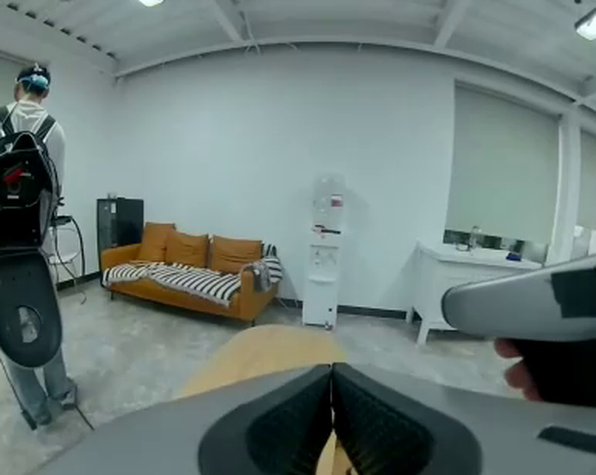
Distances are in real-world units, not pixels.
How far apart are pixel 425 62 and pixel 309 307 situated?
2578mm

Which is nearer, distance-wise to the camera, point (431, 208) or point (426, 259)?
point (426, 259)

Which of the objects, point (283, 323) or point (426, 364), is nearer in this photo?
point (426, 364)

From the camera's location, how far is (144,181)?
2.47 metres

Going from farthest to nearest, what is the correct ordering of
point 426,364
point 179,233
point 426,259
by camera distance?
point 179,233 → point 426,259 → point 426,364

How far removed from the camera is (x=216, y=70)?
7.184 feet

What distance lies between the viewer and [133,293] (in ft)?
6.31

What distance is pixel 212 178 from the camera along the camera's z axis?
230.3 cm

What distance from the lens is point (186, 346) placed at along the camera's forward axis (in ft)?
5.00

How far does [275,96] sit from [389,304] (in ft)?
7.58

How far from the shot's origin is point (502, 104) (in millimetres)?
1775

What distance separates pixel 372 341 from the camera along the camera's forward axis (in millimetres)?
1692

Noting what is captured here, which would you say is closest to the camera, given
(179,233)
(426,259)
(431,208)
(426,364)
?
(426,364)

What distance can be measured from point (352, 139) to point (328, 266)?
116.3 cm

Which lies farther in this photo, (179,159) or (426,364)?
(179,159)

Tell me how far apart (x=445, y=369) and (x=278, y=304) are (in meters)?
1.61

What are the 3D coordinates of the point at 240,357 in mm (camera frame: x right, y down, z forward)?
(-229, 450, 817)

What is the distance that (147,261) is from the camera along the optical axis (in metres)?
2.22

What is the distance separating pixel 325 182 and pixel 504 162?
1945 mm

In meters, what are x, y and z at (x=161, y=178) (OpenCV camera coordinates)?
(-1.516, -0.666, 2.425)

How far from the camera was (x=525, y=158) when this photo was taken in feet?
5.83

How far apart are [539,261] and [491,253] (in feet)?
3.26

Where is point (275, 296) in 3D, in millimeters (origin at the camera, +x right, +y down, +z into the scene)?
(-233, 596, 2303)
